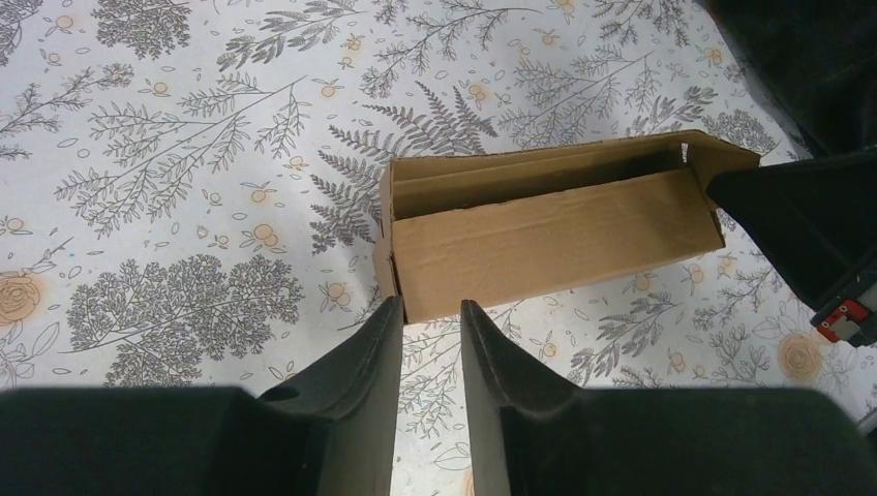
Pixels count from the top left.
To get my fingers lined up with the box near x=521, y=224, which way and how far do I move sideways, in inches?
right: 1.7

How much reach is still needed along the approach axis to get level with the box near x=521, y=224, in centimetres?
7.0

